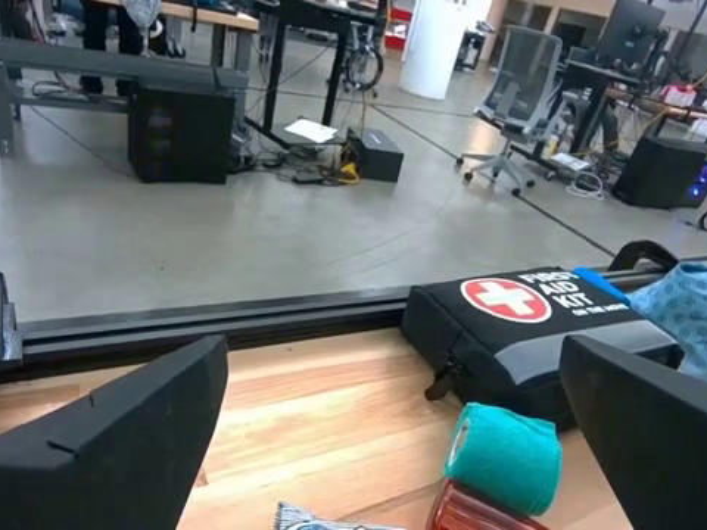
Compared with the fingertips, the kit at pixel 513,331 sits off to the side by 9.4 cm right.
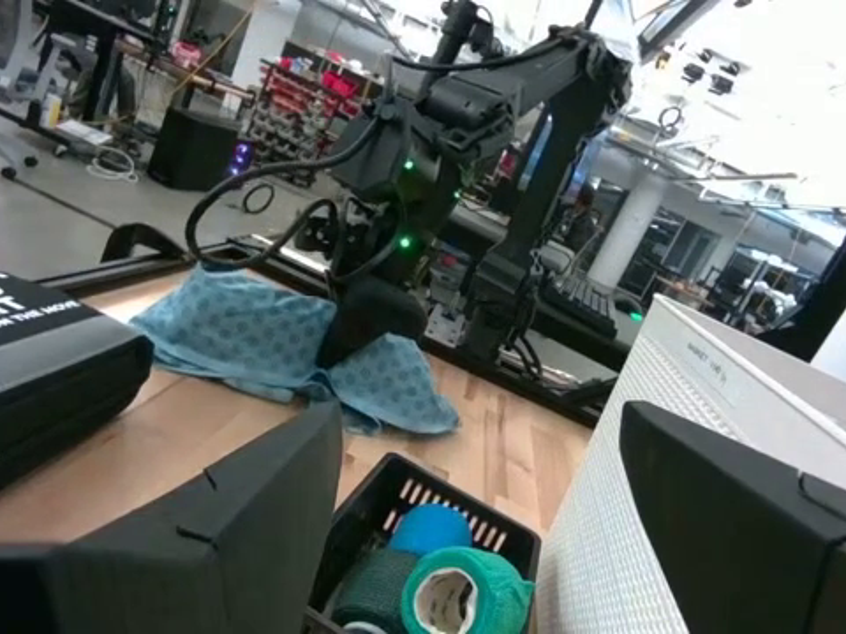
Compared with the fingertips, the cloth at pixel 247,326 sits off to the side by 16.9 cm left.
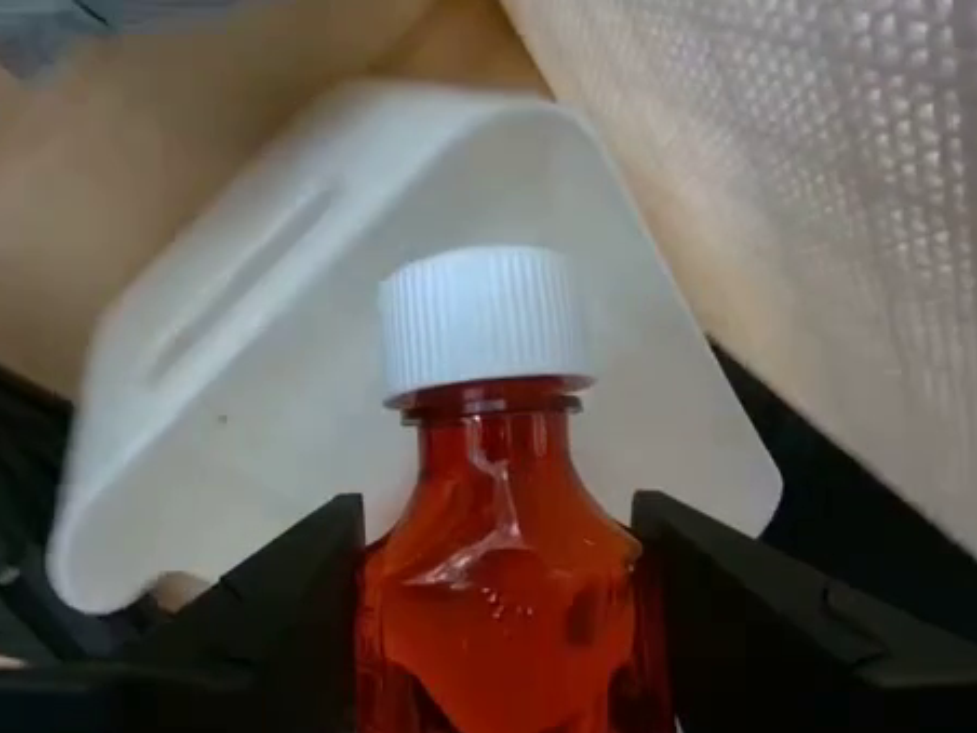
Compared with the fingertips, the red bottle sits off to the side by 0.3 cm left.
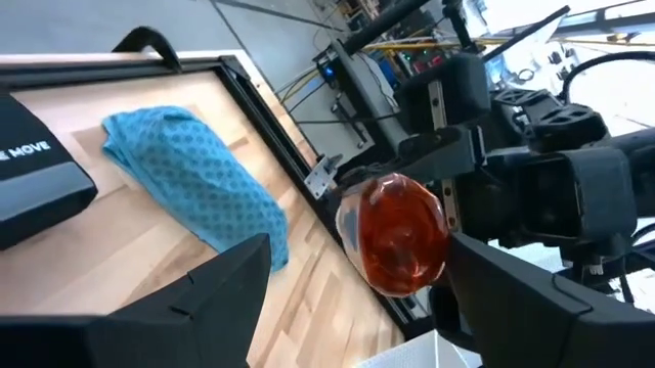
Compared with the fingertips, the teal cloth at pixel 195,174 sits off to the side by 17.4 cm left.
